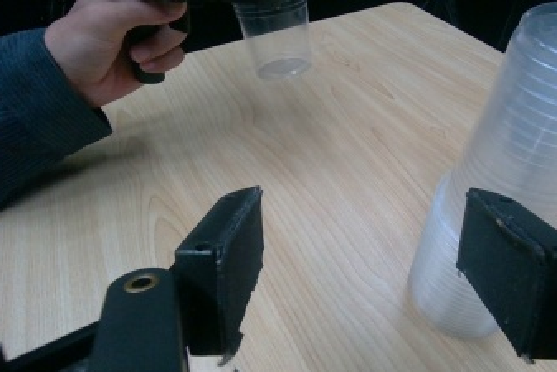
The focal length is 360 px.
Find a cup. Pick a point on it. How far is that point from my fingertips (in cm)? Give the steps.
Where the fingertips would meet: at (355, 218), depth ≈ 11.2 cm
Cup: at (271, 20), depth ≈ 26.3 cm
Forward = object depth − fingertip depth = 26.3 − 11.2 = 15.1 cm
Right of the fingertips ≈ -4.9 cm
Down from the fingertips ≈ -13.7 cm
Distance = √(forward² + right² + down²) = √(15.1² + (-4.9)² + (-13.7)²) = 21.0 cm
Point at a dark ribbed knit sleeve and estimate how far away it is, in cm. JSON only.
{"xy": [38, 123], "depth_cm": 27.3}
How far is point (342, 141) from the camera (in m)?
0.367
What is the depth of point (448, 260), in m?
0.191
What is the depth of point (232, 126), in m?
0.385
